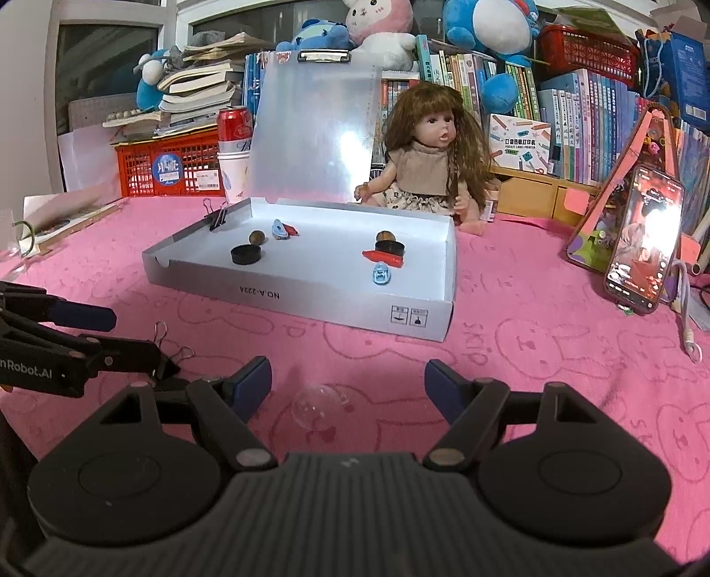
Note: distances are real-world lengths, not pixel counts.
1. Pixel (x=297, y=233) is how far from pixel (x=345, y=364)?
25.1 centimetres.
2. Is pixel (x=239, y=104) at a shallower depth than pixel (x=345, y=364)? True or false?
False.
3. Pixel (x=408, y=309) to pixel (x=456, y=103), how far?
37.3 centimetres.
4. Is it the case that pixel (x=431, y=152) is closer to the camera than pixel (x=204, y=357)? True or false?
False.
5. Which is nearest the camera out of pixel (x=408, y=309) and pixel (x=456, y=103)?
Pixel (x=408, y=309).
